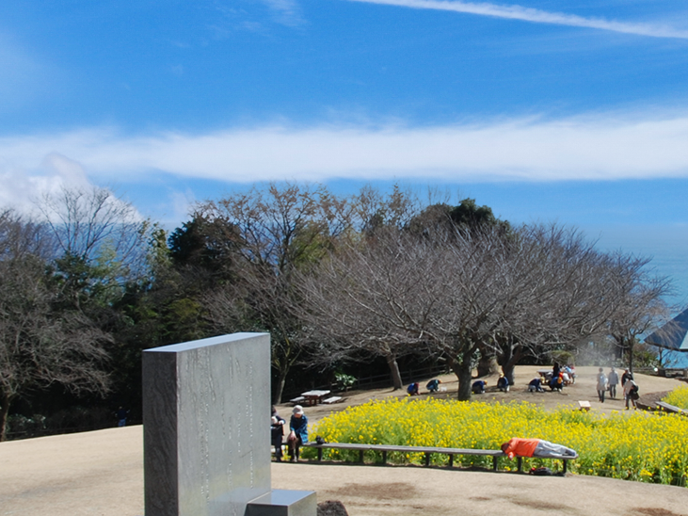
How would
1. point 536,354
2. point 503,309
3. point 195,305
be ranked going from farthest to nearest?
1. point 195,305
2. point 536,354
3. point 503,309

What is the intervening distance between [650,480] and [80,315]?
1136 inches

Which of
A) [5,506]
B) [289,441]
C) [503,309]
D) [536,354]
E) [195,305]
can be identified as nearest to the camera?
[5,506]

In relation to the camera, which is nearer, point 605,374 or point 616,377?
point 616,377

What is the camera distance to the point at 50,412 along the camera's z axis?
3964 centimetres

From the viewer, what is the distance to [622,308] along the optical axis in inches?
1292

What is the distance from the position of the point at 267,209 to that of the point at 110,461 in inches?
1005

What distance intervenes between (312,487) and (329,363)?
25376 mm

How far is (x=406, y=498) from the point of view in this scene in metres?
12.7

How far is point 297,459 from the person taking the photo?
17301mm

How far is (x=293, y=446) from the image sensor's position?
55.7ft

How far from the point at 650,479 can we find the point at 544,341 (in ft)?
47.0

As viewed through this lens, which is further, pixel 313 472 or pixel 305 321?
pixel 305 321

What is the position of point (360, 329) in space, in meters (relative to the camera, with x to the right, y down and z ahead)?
(0.56, 2.12, 27.21)

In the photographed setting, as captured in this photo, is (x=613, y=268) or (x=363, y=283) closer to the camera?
(x=363, y=283)

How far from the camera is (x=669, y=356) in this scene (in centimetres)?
5359

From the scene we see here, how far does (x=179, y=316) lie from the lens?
39.3m

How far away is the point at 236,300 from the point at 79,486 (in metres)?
23.0

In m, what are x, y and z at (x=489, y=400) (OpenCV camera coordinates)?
(4.19, 4.06, 25.64)

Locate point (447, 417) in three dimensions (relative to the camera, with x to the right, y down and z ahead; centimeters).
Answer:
(212, 322, 1826)

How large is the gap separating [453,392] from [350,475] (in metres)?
16.3

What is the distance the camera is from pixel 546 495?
1283cm

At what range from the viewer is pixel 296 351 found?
127 ft
